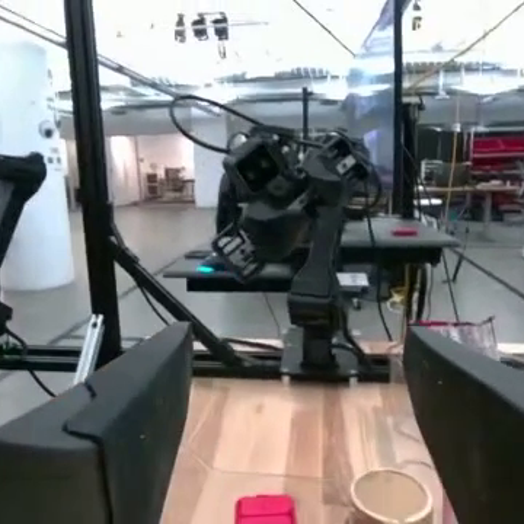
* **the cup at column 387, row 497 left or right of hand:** right
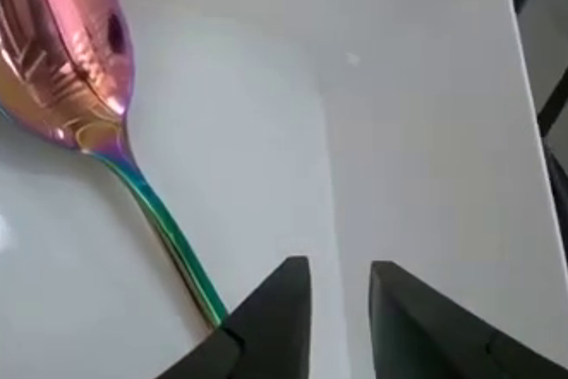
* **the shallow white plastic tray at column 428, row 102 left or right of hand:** right
